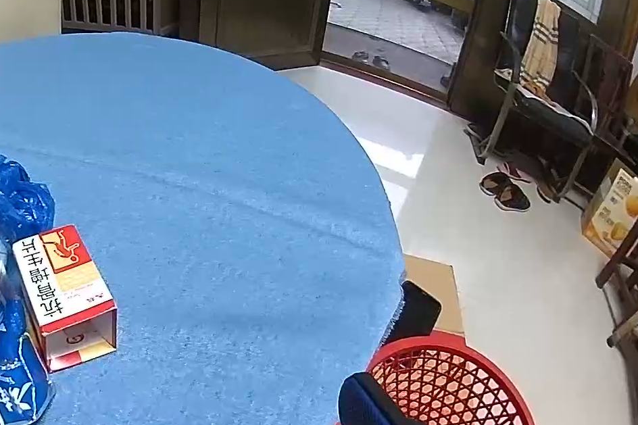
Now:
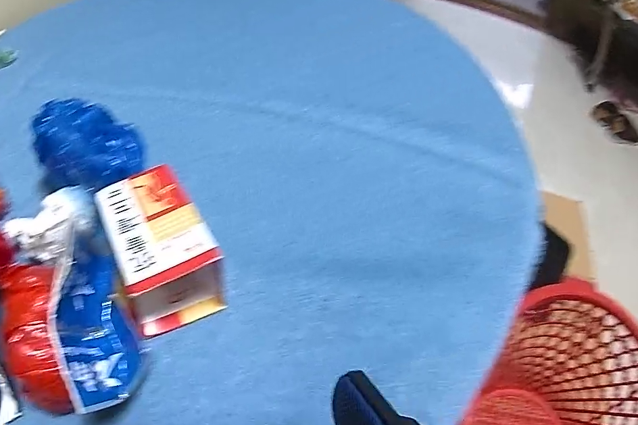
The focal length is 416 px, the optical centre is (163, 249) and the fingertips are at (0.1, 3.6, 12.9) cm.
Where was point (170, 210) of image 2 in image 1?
[75, 265]
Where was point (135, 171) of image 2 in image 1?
[45, 228]
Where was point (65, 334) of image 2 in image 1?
out of view
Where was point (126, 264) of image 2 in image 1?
[37, 308]
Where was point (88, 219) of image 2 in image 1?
[3, 266]
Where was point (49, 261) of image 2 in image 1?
out of view
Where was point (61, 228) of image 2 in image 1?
out of view
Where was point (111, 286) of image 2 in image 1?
[22, 326]
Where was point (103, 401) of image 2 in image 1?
[19, 420]
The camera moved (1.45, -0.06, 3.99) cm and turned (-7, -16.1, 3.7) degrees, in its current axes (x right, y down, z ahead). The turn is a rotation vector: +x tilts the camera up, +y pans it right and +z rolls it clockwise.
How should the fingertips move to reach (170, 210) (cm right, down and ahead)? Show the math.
In image 1: (75, 265)
Lens distortion: small
Corrected for the turn = (75, 265) rotated by (7, 16.1, -3.7) degrees = (193, 216)
Parallax in x = 193 − 170 = 23 px
Pixels from centre = 193 − 163 = 30 px
Depth = (focal length × move right − pixels from centre × move ahead) / parallax = (416 × 1.45 − 30 × 3.99) / 23 = (603.2 − 119.7) / 23 = 483.5 / 23 = 21.0 cm
Right of the camera = (x − centre x) × depth / focal length = (170 − 163) × 21.0 / 416 = 0.4 cm
Down from the camera = (y − centre y) × depth / focal length = (210 − 249) × 21.0 / 416 = -2.0 cm
Offset = (right, down, depth) − fingertips = (0.4, -2.0, 21.0) − (0.1, 3.6, 12.9) = (0.3, -5.6, 8.1) cm
Would closing now pinch that exact spot? no
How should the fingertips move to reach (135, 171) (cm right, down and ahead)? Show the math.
In image 1: (45, 228)
Lens distortion: too large to triangulate
Depth ≈ 26.3 cm
Right of the camera = (x − centre x) × depth / focal length = (135 − 163) × 26.3 / 416 = -1.8 cm
Down from the camera = (y − centre y) × depth / focal length = (171 − 249) × 26.3 / 416 = -4.9 cm
Offset = (right, down, depth) − fingertips = (-1.8, -4.9, 26.3) − (0.1, 3.6, 12.9) = (-1.9, -8.5, 13.4) cm
Would closing now pinch that exact spot? no
